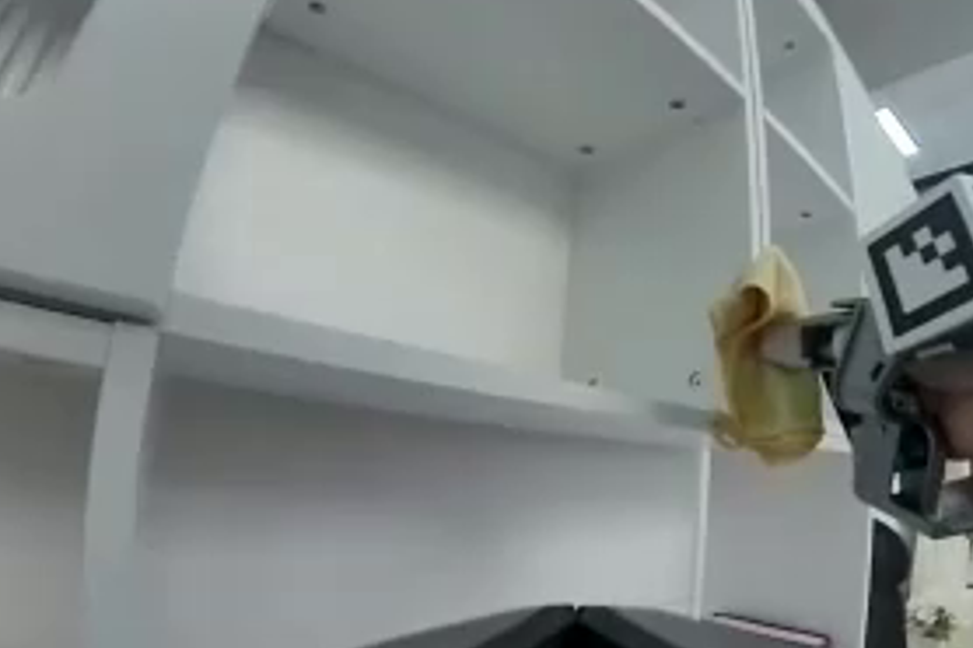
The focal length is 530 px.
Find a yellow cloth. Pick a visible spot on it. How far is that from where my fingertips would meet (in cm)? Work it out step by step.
Where the fingertips would meet: at (604, 587), depth ≈ 11.0 cm
Yellow cloth: at (775, 404), depth ≈ 34.7 cm
Ahead = object depth − fingertip depth = 34.7 − 11.0 = 23.7 cm
Right of the fingertips ≈ 13.4 cm
Down from the fingertips ≈ -1.3 cm
Distance = √(ahead² + right² + down²) = √(23.7² + 13.4² + (-1.3)²) = 27.3 cm
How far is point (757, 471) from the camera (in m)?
0.70
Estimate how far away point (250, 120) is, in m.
0.39
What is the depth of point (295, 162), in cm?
41.8
